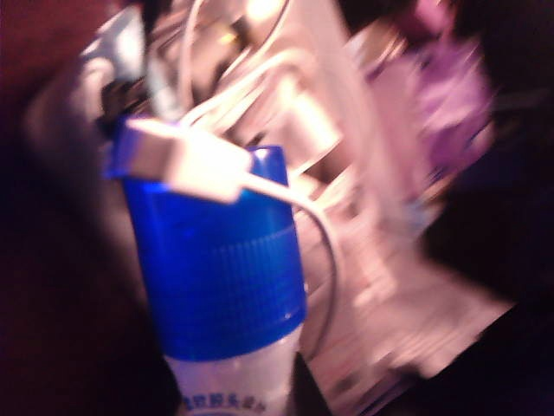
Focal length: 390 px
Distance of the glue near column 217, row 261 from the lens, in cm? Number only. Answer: 7.5
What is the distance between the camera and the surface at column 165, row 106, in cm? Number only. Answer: 15.4
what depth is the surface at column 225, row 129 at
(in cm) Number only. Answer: 19.4
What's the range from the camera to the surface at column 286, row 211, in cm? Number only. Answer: 8.5
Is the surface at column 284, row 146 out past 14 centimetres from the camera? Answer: yes
